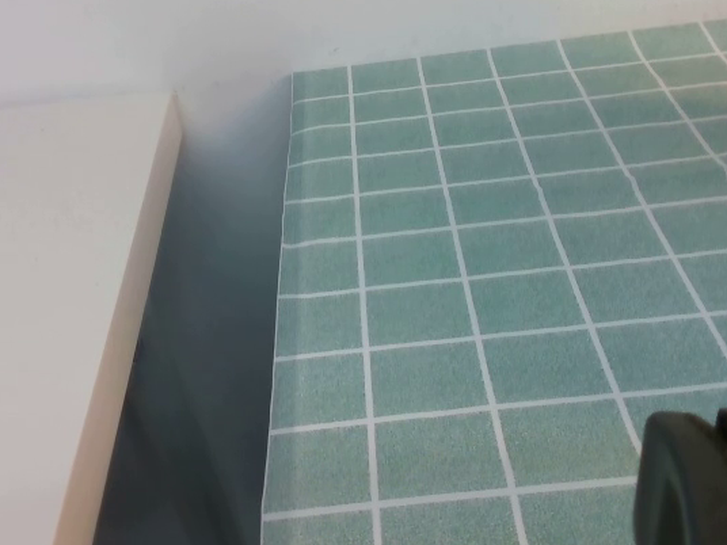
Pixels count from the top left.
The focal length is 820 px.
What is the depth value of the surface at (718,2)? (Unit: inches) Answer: Roughly 22.9 inches from the viewpoint.
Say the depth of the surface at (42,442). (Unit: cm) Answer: 34.8 centimetres.
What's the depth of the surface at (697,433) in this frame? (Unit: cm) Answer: About 10.1 centimetres from the camera.
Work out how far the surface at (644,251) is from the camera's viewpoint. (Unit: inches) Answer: I'd estimate 15.7 inches.
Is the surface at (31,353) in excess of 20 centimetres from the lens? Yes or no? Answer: yes
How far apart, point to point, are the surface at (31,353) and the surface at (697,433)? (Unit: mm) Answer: It's about 353 millimetres.
